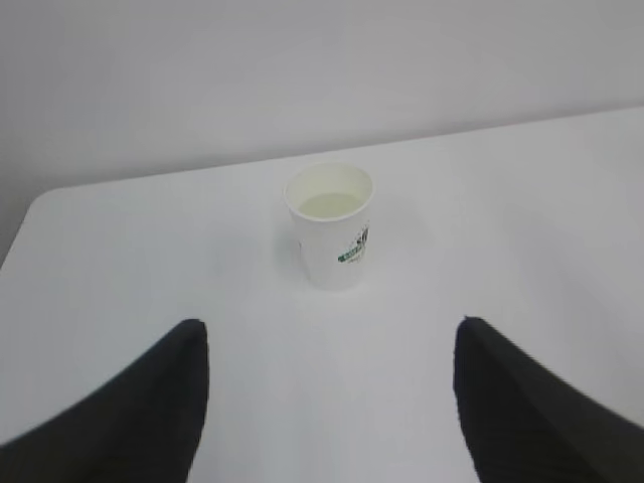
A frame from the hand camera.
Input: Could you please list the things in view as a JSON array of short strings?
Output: ["white paper cup", "white surface", "pale wall", "two dark gripper fingers"]
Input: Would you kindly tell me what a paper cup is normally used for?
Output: A paper cup is normally used for holding drinks.
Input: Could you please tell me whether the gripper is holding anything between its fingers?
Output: No, the gripper isn't holding anything.
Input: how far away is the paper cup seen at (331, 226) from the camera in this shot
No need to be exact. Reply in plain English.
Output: As far as I can tell, the paper cup seen at (331, 226) is 418 mm from the camera.
